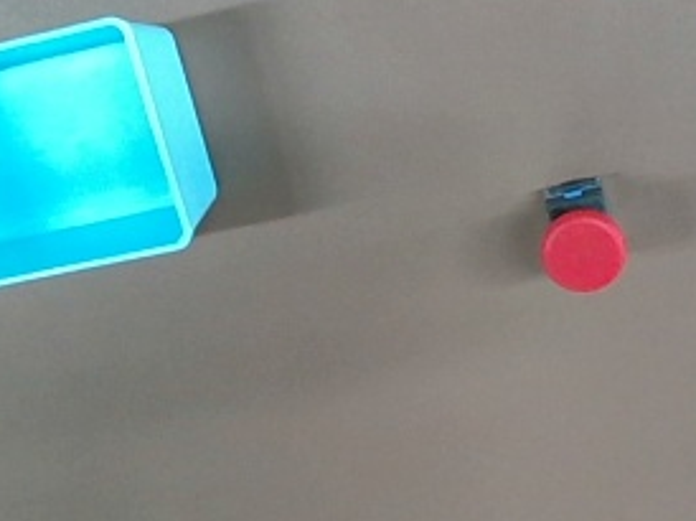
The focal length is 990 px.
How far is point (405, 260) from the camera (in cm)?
52.8
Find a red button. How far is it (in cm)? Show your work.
Location: (585, 242)
Edge pixels: (542, 250), (626, 250)
Apparent size = 626 − 542 = 84 px
True size ≈ 3.8 cm
Depth = focal length × true size / apparent size = 990 × 3.8 / 84 = 44.8 cm
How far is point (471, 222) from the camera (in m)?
0.521
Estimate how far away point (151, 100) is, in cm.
44.2
